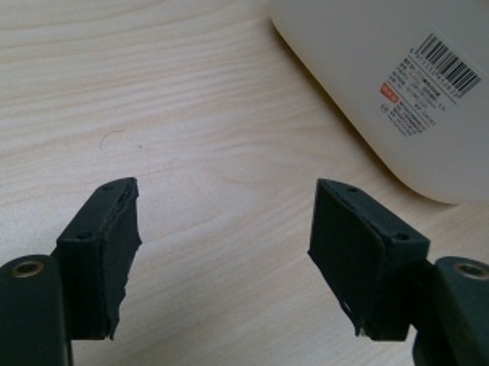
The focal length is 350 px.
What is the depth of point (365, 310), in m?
0.077
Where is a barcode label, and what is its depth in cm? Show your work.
Position in the image: (452, 70)
Endpoints: (424, 42), (471, 89)
Size in the image = √((471 - 424)² + (89 - 42)²) = 66 px
Actual size ≈ 2.4 cm
Depth = focal length × actual size / size in the image = 350 × 2.4 / 66 = 12.7 cm
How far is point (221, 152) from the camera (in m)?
0.166
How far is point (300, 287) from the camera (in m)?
0.139
